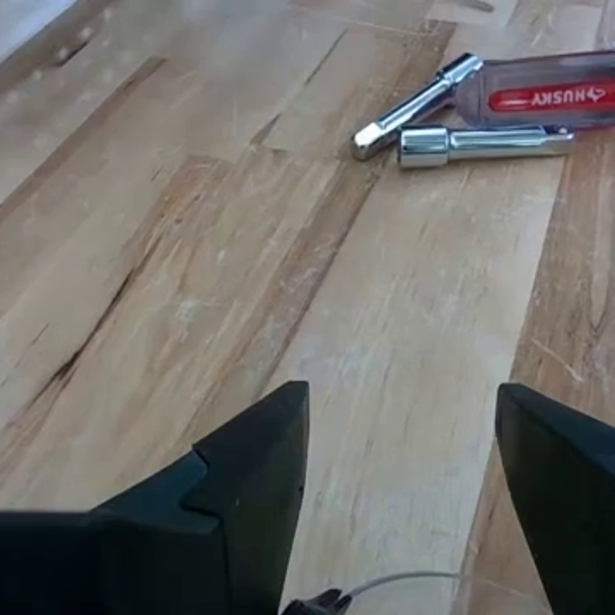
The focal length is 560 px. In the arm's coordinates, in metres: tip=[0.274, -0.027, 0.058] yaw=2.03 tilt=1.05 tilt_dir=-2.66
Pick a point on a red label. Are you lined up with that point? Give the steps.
Red label: at (610, 93)
Where the gripper would land, going straight down: (397, 508)
Offset right in the image ≈ 0.091 m
Offset up in the image ≈ 0.148 m
Image right, in the arm's axes = (cos(yaw), sin(yaw)) = (cos(2.03), sin(2.03)) = (-0.443, 0.896)
Image up, in the arm's axes = (-sin(yaw), cos(yaw)) = (-0.896, -0.443)
Move = offset right × image right + offset up × image up = 0.091 × (-0.443, 0.896) + 0.148 × (-0.896, -0.443) = (-0.173, 0.016) m
Target = tip + move = (0.274, -0.027) + (-0.173, 0.016) = (0.101, -0.011) m
Length of the move = √((-0.173)² + 0.016²) = 0.174 m
Lined up (within 0.02 m)? 0.174 ≥ 0.02, so no
